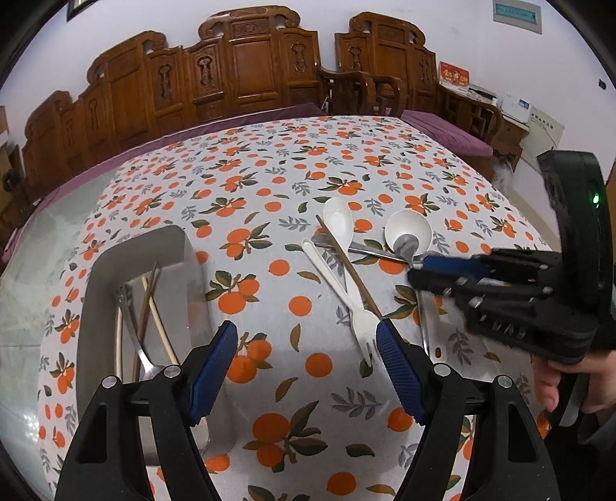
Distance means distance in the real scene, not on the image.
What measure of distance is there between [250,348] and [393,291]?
143 millimetres

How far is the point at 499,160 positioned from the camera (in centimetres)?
109.9

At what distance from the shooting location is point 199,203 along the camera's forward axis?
0.32m

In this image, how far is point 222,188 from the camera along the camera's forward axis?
1.110 ft

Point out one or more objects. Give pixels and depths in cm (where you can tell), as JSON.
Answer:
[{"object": "white spoon", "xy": [338, 223], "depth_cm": 25.5}, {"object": "metal utensil", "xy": [134, 339], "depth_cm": 17.3}, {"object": "brown chopstick", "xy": [346, 265], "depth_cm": 22.3}, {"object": "orange-print cloth", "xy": [292, 185], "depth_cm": 33.7}, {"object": "steel tray", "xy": [180, 246]}, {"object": "round white ladle", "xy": [409, 231], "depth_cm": 24.9}]

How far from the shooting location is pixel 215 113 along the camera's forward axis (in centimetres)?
95.7

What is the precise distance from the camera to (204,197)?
32.4 cm

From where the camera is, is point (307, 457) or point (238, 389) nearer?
point (307, 457)

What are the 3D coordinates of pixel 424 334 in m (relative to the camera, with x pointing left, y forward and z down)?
(-0.105, 0.188, 0.065)

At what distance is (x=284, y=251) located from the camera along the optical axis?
25.3cm

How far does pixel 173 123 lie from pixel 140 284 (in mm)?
1129

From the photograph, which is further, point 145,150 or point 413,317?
point 145,150

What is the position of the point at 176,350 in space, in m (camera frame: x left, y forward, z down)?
(0.117, 0.178, 0.078)

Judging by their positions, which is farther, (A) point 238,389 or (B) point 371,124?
(B) point 371,124

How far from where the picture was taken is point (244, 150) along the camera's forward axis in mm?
432

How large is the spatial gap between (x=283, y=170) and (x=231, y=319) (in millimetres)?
261

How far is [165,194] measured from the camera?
0.34 metres

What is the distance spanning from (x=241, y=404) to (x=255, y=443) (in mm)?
34
